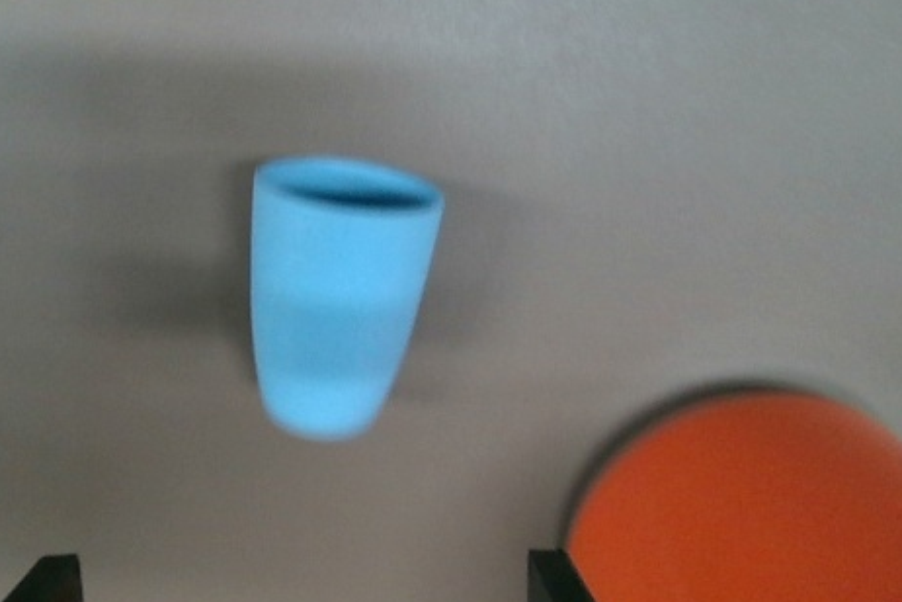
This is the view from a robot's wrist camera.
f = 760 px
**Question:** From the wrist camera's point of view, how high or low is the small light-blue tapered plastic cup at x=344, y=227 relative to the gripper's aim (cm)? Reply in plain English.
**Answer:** Jog 6.8 cm up.

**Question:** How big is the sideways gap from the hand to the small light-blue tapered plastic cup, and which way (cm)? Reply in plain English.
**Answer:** 0.8 cm right, roughly.

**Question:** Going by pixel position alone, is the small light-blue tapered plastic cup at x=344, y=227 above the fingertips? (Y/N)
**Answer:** Y.

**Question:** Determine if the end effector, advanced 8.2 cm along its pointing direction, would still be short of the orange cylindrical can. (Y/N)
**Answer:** Y

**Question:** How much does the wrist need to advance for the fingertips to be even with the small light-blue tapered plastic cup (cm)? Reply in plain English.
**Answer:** About 12.4 cm.

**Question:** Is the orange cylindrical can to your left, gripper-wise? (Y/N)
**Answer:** N

